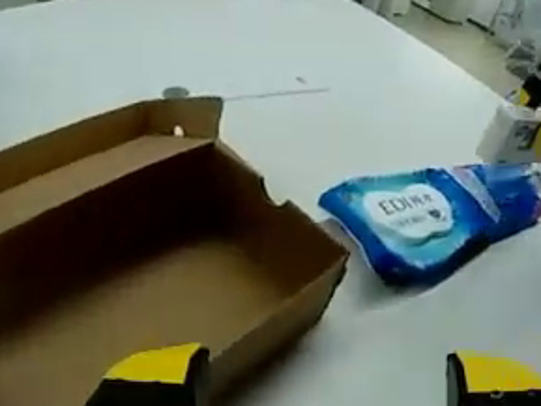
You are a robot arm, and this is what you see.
In the depth comparison of pixel (468, 36) and pixel (27, 399), the closer one is pixel (27, 399).
Seen from the camera, pixel (171, 246) lies at a depth of 14in.
Between pixel (72, 58) and pixel (444, 377), the greater distance from the camera belongs to pixel (72, 58).
Pixel (105, 21) lies at roughly 29in from the camera.
Looking through the camera, pixel (195, 120) is about 14in away.
Pixel (105, 21) and pixel (444, 377) are 34in apart.
